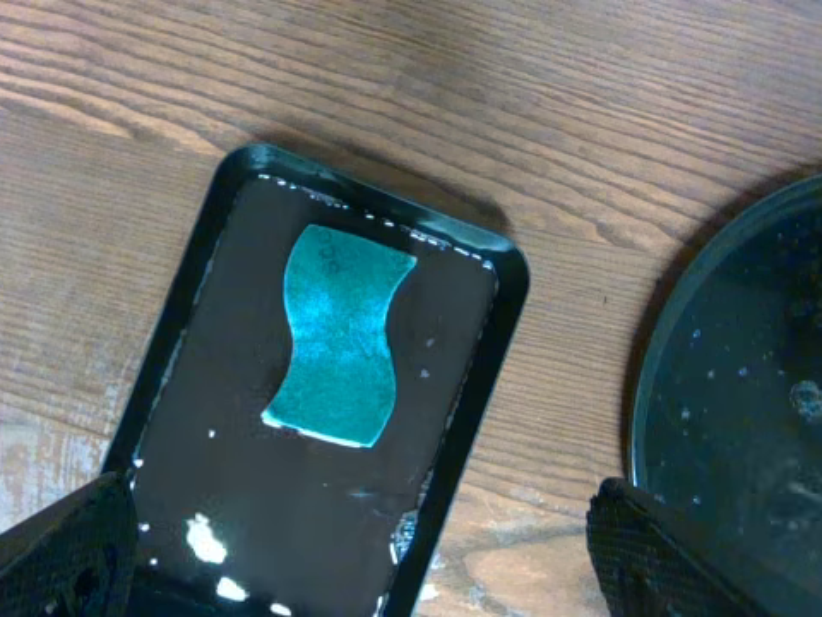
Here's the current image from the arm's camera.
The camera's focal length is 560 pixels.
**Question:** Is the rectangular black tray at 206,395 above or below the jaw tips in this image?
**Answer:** above

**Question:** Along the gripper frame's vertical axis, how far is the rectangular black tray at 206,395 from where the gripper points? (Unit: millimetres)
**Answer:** 119 down

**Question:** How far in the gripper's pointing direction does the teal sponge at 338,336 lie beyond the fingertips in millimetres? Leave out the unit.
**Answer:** 205

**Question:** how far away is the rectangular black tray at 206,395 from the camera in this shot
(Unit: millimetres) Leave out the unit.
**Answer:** 330

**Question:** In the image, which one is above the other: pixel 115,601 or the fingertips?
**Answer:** the fingertips

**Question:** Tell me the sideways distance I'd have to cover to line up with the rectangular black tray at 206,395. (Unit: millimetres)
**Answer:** 93 to the left

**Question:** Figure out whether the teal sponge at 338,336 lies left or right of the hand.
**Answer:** left

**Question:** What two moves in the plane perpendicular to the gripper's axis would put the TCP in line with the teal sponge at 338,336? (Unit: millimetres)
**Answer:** 14 to the left, 80 down

